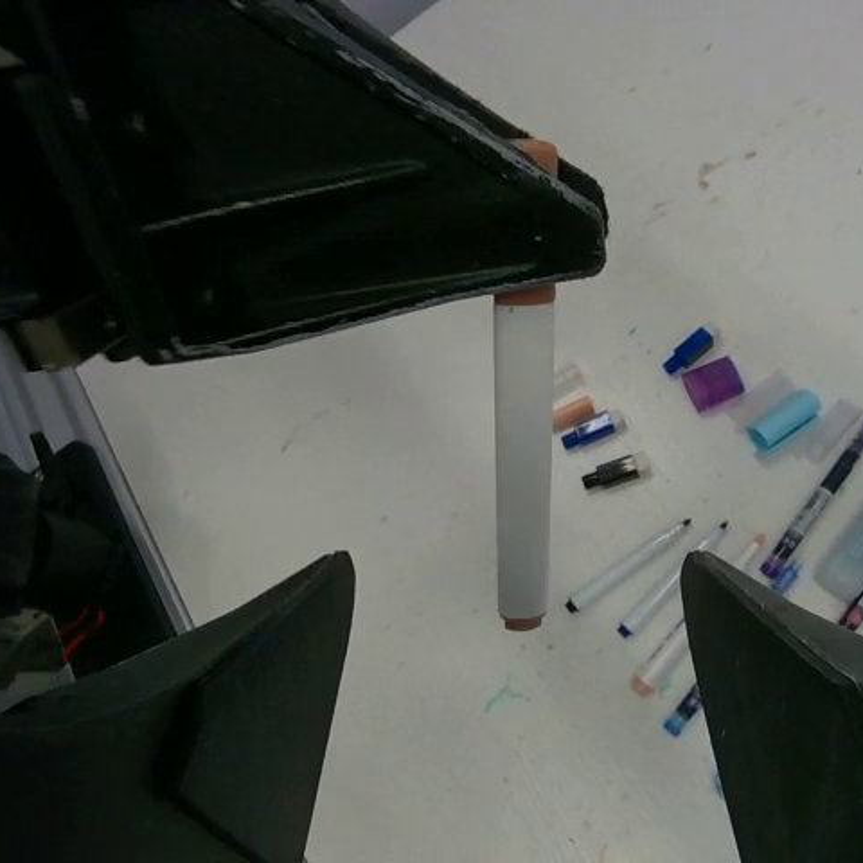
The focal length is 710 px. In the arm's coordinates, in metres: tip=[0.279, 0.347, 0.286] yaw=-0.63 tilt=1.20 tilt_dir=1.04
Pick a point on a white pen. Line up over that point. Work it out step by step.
White pen: at (522, 450)
Spot straight below the gripper: (532, 539)
Offset right in the image ≈ 0.002 m
Offset up in the image ≈ 0.016 m
Image right, in the arm's axes = (cos(yaw), sin(yaw)) = (cos(-0.63), sin(-0.63)) = (0.808, -0.589)
Image up, in the arm's axes = (-sin(yaw), cos(yaw)) = (0.589, 0.808)
Move = offset right · image right + offset up · image up = 0.002 · (0.808, -0.589) + 0.016 · (0.589, 0.808) = (0.011, 0.012) m
New position = tip + move = (0.279, 0.347) + (0.011, 0.012) = (0.290, 0.359) m
Distance to move = √(0.011² + 0.012²) = 0.016 m
Lined up before the move (within 0.02 m)? 0.016 < 0.02, so yes
